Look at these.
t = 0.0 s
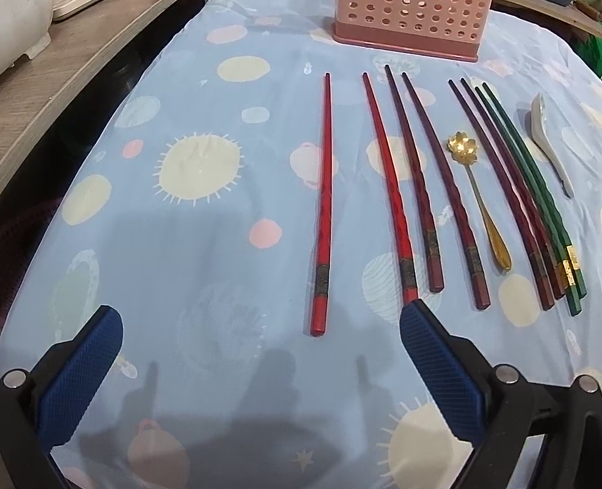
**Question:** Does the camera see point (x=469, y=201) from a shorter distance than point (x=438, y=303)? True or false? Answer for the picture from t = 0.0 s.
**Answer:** false

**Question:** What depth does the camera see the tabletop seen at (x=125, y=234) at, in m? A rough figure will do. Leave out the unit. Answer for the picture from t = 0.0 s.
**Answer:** 0.20

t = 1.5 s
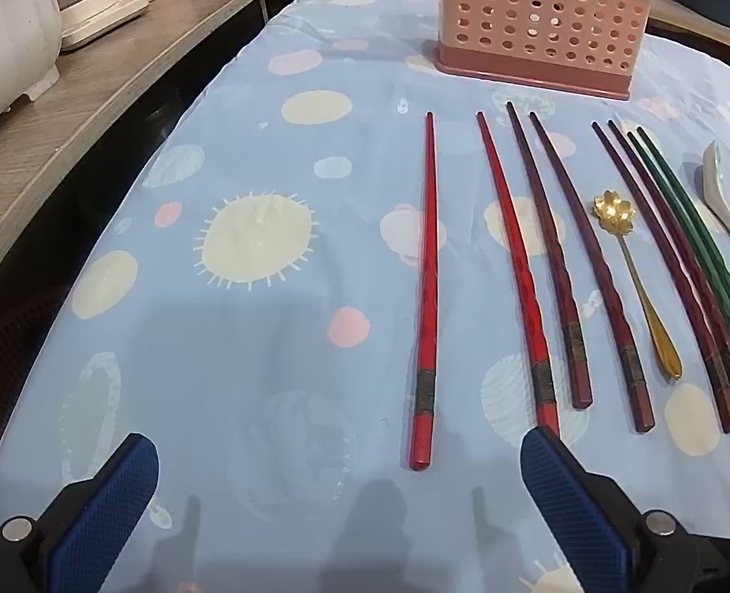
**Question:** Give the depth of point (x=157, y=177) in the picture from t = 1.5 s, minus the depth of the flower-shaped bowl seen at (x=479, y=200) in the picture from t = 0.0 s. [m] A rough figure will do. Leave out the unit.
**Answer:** 0.06

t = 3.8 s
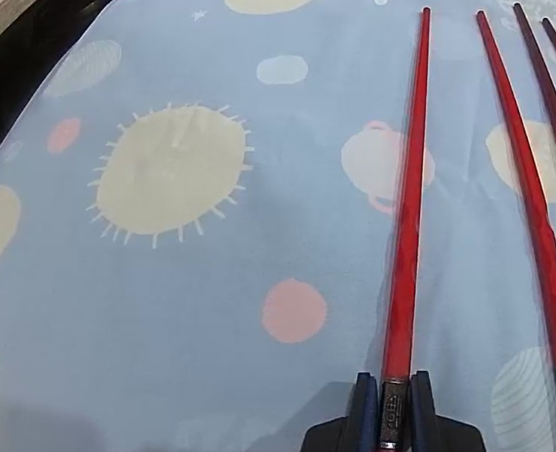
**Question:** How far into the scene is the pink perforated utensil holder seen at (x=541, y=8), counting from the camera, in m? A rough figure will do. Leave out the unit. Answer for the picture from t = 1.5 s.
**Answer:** 0.28

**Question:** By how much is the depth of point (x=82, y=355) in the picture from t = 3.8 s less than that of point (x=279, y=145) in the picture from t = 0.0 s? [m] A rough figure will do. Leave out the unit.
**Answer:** 0.11

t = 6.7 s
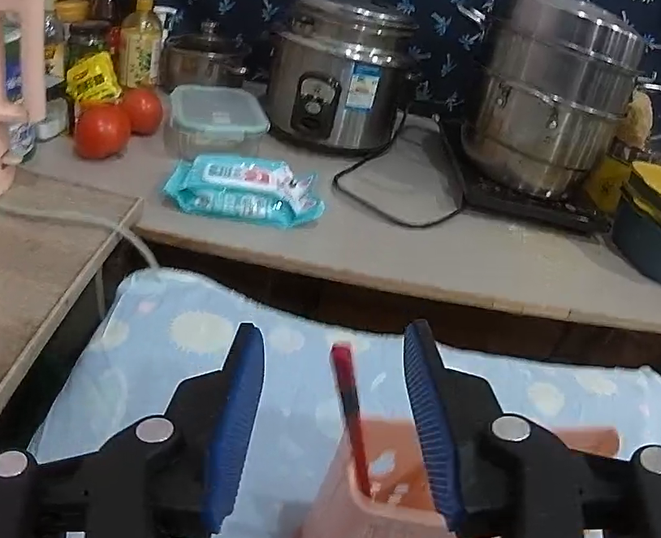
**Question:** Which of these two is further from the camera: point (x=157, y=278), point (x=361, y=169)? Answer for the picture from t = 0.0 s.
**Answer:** point (x=361, y=169)

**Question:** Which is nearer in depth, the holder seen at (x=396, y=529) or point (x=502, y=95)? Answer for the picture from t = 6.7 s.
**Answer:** holder seen at (x=396, y=529)

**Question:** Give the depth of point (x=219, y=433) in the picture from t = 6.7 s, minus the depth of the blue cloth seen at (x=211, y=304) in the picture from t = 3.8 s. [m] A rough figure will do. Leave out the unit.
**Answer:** -0.06

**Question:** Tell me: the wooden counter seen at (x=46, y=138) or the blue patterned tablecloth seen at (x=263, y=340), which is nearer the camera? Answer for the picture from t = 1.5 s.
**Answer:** blue patterned tablecloth

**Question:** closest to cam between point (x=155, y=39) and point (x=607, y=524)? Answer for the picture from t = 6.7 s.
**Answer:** point (x=607, y=524)

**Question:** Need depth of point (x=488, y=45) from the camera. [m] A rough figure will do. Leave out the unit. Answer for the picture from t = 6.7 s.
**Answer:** 0.73

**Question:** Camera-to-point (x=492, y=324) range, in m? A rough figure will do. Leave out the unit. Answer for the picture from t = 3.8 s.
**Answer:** 0.13

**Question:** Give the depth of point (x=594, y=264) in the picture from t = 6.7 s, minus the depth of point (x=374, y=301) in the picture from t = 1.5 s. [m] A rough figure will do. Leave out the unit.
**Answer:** 0.53

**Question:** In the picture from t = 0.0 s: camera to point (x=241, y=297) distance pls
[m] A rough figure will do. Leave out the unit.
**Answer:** 0.18

